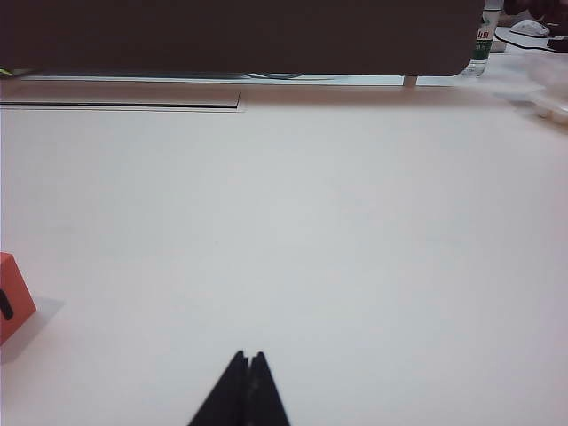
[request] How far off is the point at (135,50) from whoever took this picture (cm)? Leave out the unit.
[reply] 69.3
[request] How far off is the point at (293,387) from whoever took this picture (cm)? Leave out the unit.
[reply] 24.0
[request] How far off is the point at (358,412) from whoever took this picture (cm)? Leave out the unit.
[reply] 22.9
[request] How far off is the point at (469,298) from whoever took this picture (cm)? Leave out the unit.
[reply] 30.6
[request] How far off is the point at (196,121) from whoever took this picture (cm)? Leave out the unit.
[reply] 59.0
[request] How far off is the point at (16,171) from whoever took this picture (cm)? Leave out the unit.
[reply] 44.6
